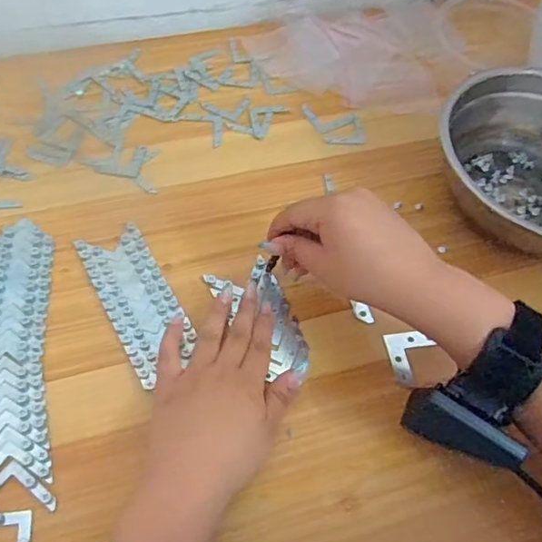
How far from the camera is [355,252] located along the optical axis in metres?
0.347

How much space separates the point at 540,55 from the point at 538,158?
0.133 m

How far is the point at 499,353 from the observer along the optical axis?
32.2cm

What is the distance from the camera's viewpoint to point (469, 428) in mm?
342

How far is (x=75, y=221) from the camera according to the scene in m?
0.448

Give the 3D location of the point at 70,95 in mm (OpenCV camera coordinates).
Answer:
(-198, -171, 523)

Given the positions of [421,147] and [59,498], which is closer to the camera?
[59,498]

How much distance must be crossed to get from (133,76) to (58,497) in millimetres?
403

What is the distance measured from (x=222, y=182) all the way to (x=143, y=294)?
0.443 feet

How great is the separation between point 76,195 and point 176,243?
4.00 inches

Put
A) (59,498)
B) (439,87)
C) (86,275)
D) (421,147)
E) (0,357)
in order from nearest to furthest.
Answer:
(59,498) < (0,357) < (86,275) < (421,147) < (439,87)

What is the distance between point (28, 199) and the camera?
18.01 inches

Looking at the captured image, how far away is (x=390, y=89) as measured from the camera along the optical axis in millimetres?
564

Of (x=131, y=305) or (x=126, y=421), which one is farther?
(x=131, y=305)

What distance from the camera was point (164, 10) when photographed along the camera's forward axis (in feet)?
1.908

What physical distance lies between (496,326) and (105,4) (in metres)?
0.492

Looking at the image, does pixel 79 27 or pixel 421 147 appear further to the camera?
pixel 79 27

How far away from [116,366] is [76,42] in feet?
1.262

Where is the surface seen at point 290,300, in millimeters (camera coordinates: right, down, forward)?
(15, 25, 431)

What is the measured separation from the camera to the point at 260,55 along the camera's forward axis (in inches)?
22.77

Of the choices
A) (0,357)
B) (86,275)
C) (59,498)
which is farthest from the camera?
(86,275)

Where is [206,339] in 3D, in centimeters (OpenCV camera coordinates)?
(-4.8, 5.1, 38.7)

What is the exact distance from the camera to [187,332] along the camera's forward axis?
1.329ft
